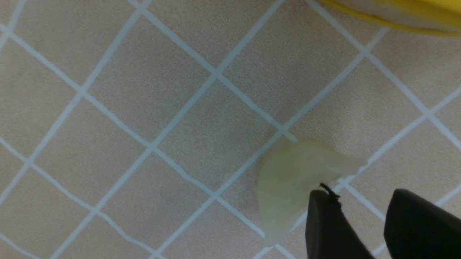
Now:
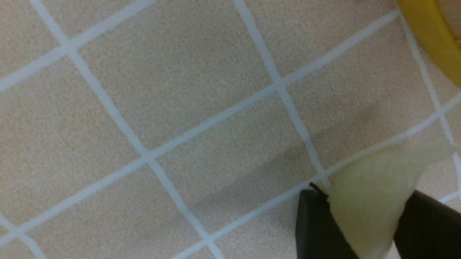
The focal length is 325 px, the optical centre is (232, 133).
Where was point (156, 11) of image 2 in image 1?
[126, 42]
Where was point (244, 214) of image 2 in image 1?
[240, 168]
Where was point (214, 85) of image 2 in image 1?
[182, 79]
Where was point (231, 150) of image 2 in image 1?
[211, 123]
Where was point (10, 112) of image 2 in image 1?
[68, 134]
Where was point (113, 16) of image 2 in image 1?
[102, 55]
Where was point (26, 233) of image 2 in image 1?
[102, 208]
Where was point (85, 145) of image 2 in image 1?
[116, 144]
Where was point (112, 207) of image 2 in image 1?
[147, 181]
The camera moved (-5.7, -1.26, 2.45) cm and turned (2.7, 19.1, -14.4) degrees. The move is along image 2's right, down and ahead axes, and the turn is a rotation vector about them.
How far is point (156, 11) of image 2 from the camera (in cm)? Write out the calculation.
In image 1: (126, 42)
Lens distortion: small
Corrected for the turn = (126, 42) rotated by (-2.7, -19.1, 14.4) degrees = (21, 2)
Parallax in x = 21 - 156 = -135 px
Pixels from centre = 21 - 232 = -211 px
Depth = (focal length * move right - pixels from centre * move ahead) / parallax = (325 * (-5.7) - (-211) * 2.45) / (-135) = (-1852.5 - (-516.95)) / (-135) = -1335.55 / (-135) = 9.9 cm
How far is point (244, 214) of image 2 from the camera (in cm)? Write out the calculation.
In image 1: (240, 168)
Lens distortion: small
Corrected for the turn = (240, 168) rotated by (-2.7, -19.1, 14.4) degrees = (117, 173)
Parallax in x = 117 - 244 = -127 px
Pixels from centre = 117 - 232 = -115 px
Depth = (focal length * move right - pixels from centre * move ahead) / parallax = (325 * (-5.7) - (-115) * 2.45) / (-127) = (-1852.5 - (-281.75)) / (-127) = -1570.75 / (-127) = 12.4 cm
